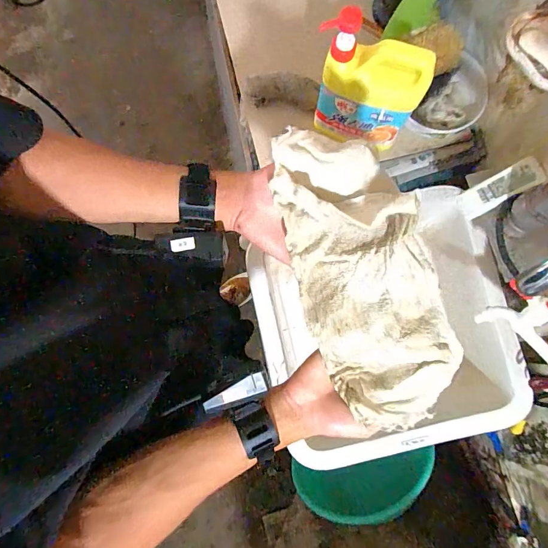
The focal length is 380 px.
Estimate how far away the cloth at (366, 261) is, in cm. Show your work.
Endpoints: (315, 132), (404, 430)
Real size ≈ 29.3 cm
Size in the image = √((404 − 315)² + (430 − 132)²) = 311 px
Depth = focal length × real size / size in the image = 380 × 29.3 / 311 = 35.8 cm
